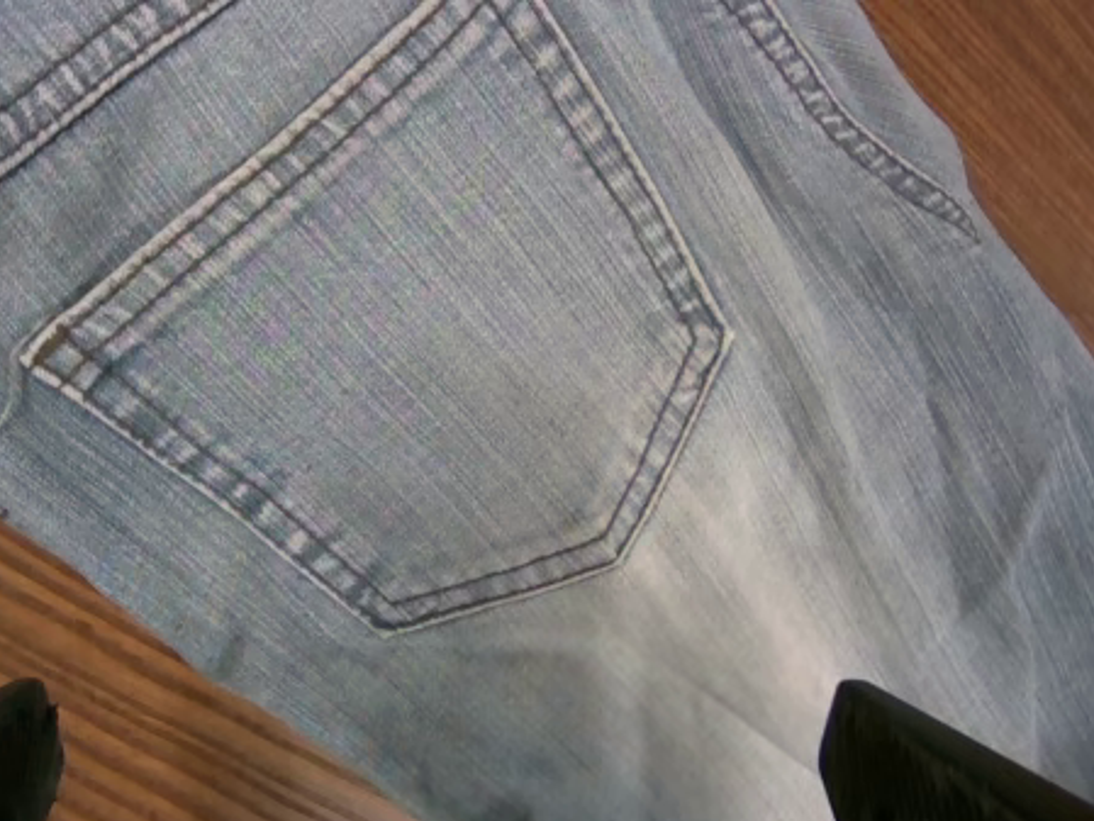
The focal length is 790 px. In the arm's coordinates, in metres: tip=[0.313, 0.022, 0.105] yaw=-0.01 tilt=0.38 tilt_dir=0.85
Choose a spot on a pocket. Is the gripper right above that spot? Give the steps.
Pocket: at (405, 344)
Spot straight below the gripper: (331, 493)
Error right in the image ≈ 0.020 m
Error up in the image ≈ 0.038 m
Image right, in the arm's axes = (cos(yaw), sin(yaw)) = (cos(-0.01), sin(-0.01)) = (1.000, -0.010)
Image up, in the arm's axes = (-sin(yaw), cos(yaw)) = (0.010, 1.000)
Move = error right × image right + error up × image up = 0.020 × (1.000, -0.010) + 0.038 × (0.010, 1.000) = (0.020, 0.038) m
Goal = tip + move = (0.313, 0.022) + (0.020, 0.038) = (0.333, 0.060) m
Length of the move = √(0.020² + 0.038²) = 0.043 m
Lined up (within 0.02 m)? 0.043 ≥ 0.02, so no
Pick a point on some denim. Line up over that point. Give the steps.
Denim: at (481, 332)
Spot straight below the gripper: (331, 493)
Error right in the image ≈ 0.041 m
Error up in the image ≈ 0.041 m
Image right, in the arm's axes = (cos(yaw), sin(yaw)) = (cos(-0.01), sin(-0.01)) = (1.000, -0.010)
Image up, in the arm's axes = (-sin(yaw), cos(yaw)) = (0.010, 1.000)
Move = error right × image right + error up × image up = 0.041 × (1.000, -0.010) + 0.041 × (0.010, 1.000) = (0.041, 0.041) m
Goal = tip + move = (0.313, 0.022) + (0.041, 0.041) = (0.354, 0.063) m
Length of the move = √(0.041² + 0.041²) = 0.058 m
Already lined up (within 0.02 m)? 0.058 ≥ 0.02, so no
